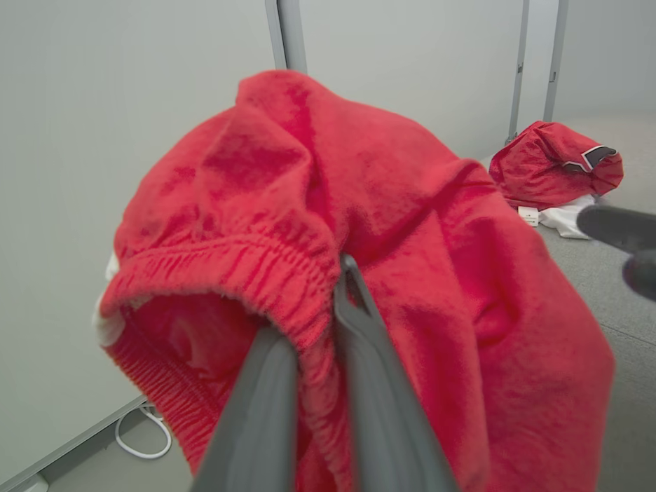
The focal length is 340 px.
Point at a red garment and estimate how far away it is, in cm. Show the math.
Location: (552, 167)
Edges: (544, 121), (565, 203)
Size in pixels = √((565 - 544)² + (203 - 121)²) = 85 px
Actual size ≈ 12.2 cm
Distance from the camera = focal length · actual size / size in pixels = 340 · 12.2 / 85 = 48.8 cm
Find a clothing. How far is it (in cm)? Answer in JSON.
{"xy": [558, 216], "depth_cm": 46.0}
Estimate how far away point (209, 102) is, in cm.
60.9
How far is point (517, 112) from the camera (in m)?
1.45
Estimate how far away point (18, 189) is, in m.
0.46
